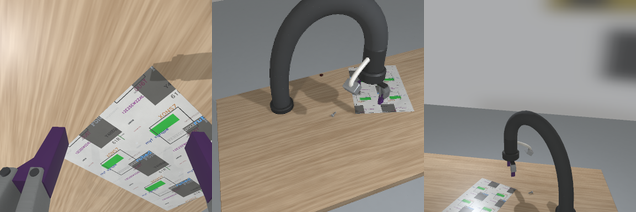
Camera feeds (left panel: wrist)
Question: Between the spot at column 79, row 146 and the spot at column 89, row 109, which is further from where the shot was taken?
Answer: The spot at column 79, row 146 is the more distant one.

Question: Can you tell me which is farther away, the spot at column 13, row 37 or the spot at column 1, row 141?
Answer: The spot at column 1, row 141 is the farther one.

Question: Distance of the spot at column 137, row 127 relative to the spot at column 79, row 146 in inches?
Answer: I'd say 3.9 in.

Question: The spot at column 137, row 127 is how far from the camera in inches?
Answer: Around 9.0 in.

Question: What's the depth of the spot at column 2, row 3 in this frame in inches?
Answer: About 6.1 in.

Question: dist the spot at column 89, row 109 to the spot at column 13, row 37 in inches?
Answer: 4.5 in

